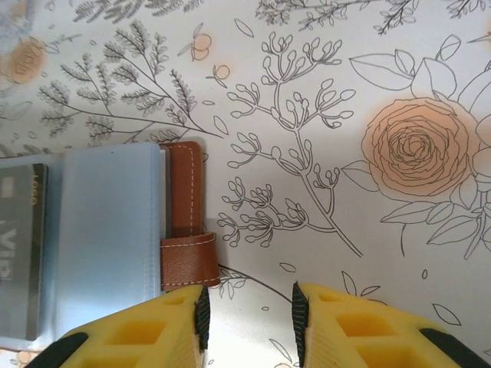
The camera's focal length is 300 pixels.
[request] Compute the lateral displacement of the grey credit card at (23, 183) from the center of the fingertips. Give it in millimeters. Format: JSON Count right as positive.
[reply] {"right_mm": -118}
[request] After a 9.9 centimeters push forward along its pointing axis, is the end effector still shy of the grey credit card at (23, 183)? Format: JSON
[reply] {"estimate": false}
